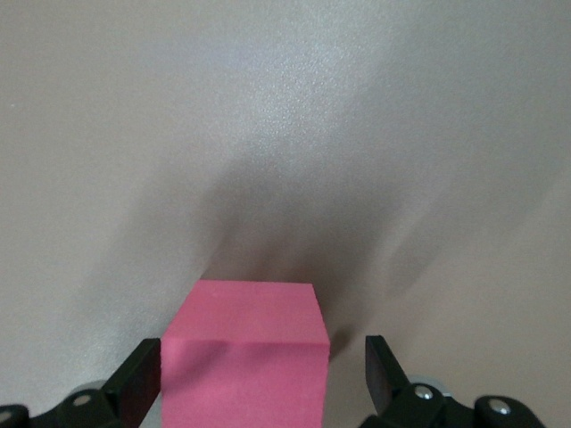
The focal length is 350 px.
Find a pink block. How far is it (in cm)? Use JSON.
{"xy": [244, 347], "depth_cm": 11.8}
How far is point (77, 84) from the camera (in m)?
0.160
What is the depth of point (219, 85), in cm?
16.1
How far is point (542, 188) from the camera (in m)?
0.173
